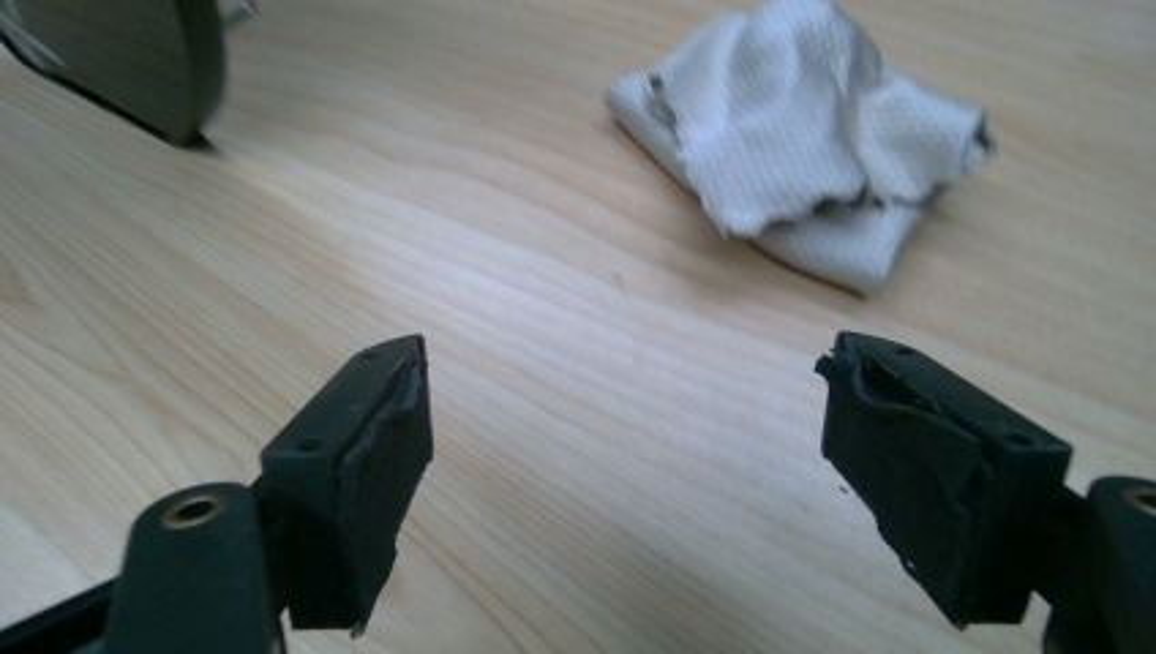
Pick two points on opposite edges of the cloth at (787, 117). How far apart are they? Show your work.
True size ≈ 8.6 cm
Endpoints: (691, 39), (915, 222)
Size in pixels = √((915 − 691)² + (222 − 39)²) = 289 px
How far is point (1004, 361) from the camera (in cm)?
15.6
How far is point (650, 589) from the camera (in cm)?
12.9
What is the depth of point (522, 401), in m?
0.16
